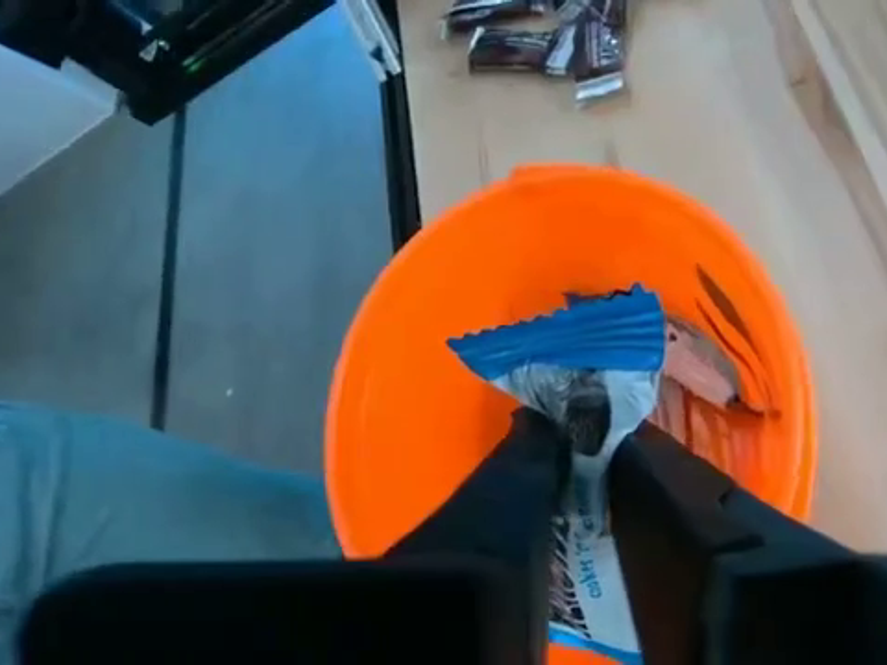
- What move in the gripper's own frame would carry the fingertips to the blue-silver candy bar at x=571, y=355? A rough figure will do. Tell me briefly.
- 0 centimeters left, 2 centimeters up and 0 centimeters back to reach the blue-silver candy bar at x=571, y=355.
